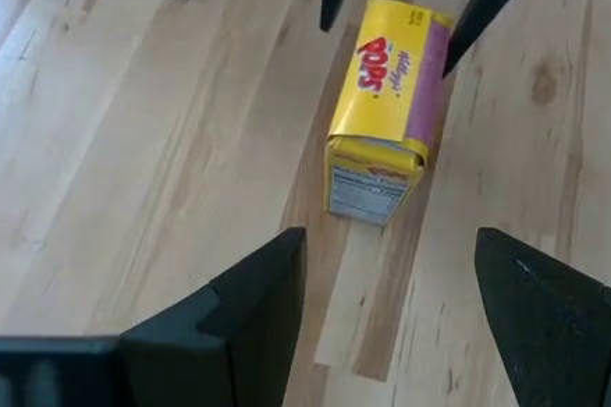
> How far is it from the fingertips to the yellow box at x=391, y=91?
about 8.4 centimeters
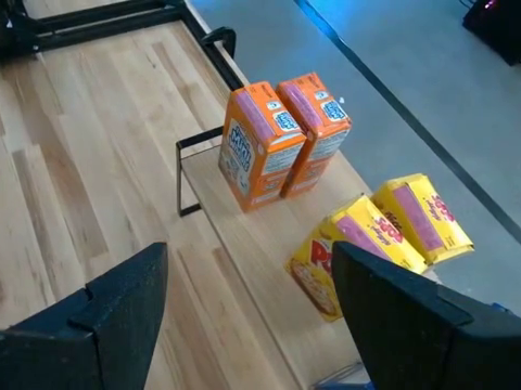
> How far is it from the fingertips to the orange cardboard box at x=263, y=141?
about 20.3 centimeters
